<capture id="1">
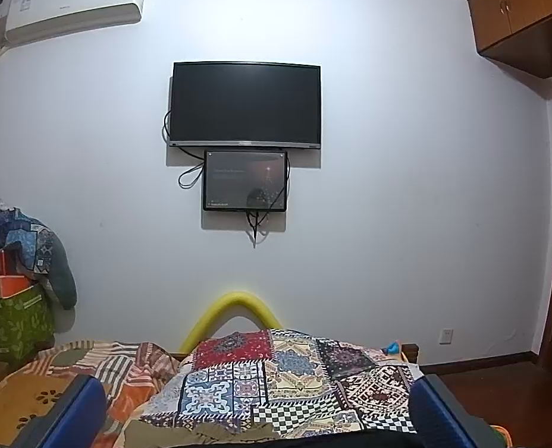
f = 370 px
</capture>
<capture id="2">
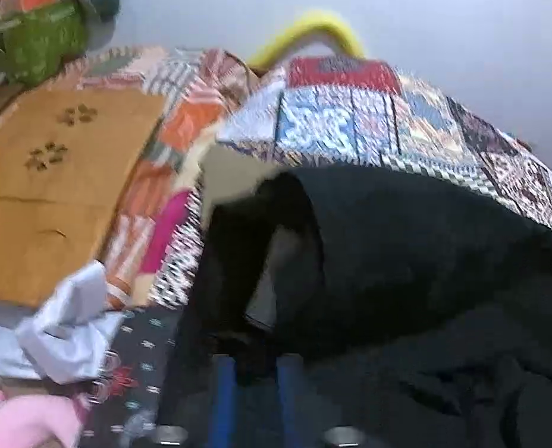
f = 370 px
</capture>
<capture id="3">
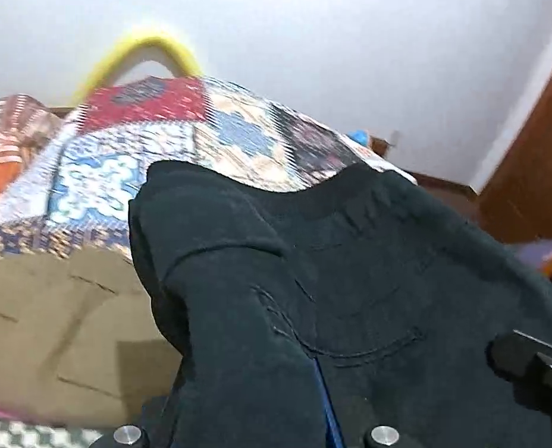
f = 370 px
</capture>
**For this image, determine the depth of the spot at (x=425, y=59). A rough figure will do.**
154 centimetres

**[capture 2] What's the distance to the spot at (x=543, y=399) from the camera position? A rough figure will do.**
23 centimetres

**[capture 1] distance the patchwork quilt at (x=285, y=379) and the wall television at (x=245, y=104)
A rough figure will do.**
127 centimetres

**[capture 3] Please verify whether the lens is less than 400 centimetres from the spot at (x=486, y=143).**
yes

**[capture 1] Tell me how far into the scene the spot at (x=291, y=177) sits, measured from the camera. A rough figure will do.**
179 centimetres

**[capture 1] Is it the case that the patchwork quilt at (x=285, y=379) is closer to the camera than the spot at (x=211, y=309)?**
yes

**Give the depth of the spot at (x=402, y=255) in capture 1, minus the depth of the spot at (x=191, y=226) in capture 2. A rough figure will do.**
147 centimetres

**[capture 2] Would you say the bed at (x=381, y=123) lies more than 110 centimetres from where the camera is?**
no

